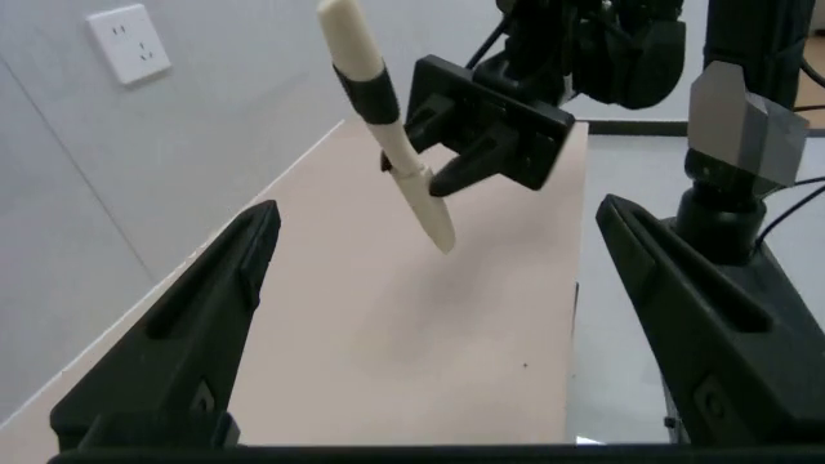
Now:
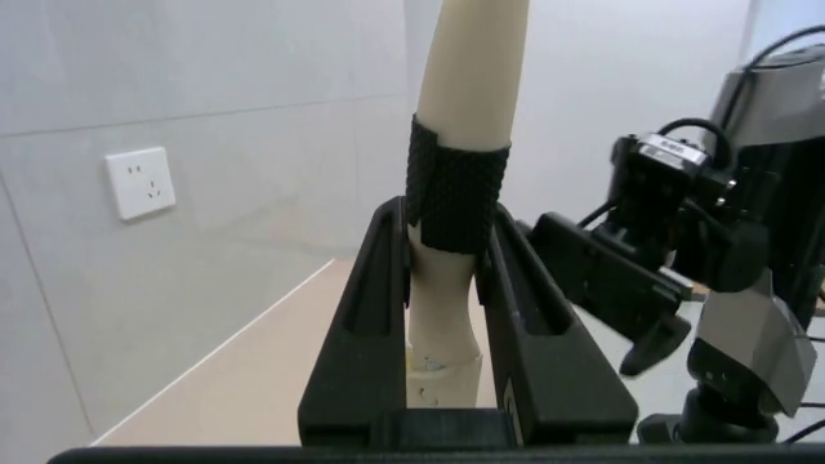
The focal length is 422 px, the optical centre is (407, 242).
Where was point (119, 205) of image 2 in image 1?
[114, 68]
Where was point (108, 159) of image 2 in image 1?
[90, 19]
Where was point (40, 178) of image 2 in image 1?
[29, 42]
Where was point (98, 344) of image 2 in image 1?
[135, 205]
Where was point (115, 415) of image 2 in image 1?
[167, 266]
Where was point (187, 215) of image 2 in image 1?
[185, 79]
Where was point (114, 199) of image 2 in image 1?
[108, 63]
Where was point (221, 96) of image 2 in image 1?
out of view
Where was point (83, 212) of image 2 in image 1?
[82, 77]
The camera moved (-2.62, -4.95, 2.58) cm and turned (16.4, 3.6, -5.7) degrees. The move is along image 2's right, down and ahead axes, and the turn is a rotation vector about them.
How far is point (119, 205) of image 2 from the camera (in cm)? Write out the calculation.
In image 1: (114, 68)
Lens distortion: small
With the camera's turn undone = (114, 68) rotated by (-16.4, -3.6, 5.7) degrees = (112, 165)
Parallax in y = 165 - 205 = -40 px
Pixels from centre = 165 - 242 = -77 px
Depth = (focal length · move down - pixels from centre · move ahead) / parallax = (422 · (-4.95) - (-77) · 2.58) / (-40) = (-2088.9 - (-198.66)) / (-40) = -1890.24 / (-40) = 47.3 cm
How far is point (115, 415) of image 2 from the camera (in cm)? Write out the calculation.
In image 1: (167, 266)
Lens distortion: small
With the camera's turn undone = (167, 266) rotated by (-16.4, -3.6, 5.7) degrees = (109, 368)
Parallax in y = 368 - 415 = -47 px
Pixels from centre = 368 - 242 = 126 px
Depth = (focal length · move down - pixels from centre · move ahead) / parallax = (422 · (-4.95) - 126 · 2.58) / (-47) = (-2088.9 - 325.08) / (-47) = -2413.98 / (-47) = 51.4 cm
